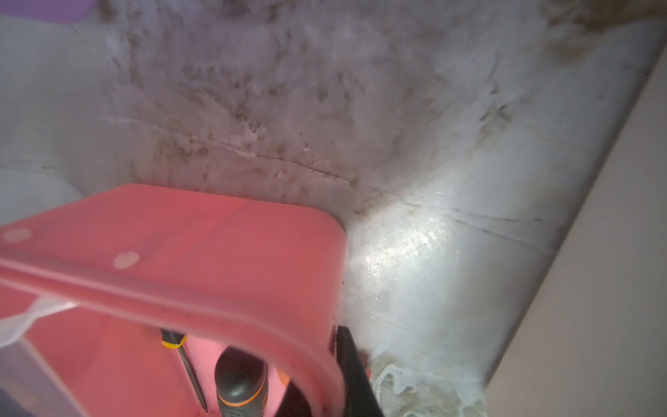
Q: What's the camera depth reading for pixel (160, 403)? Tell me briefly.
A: Depth: 17.7 cm.
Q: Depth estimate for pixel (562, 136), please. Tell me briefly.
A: It's about 8.3 cm away.
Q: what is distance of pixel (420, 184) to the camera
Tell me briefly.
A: The camera is 10.2 cm from pixel (420, 184).
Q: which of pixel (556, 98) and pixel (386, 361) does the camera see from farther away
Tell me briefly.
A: Pixel (386, 361) is the more distant one.
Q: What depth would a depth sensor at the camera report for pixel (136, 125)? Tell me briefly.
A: Depth: 12.1 cm.
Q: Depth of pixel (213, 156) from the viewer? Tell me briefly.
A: Approximately 11.9 cm.
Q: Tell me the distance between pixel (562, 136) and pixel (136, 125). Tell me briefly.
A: About 18.9 cm, straight-line.
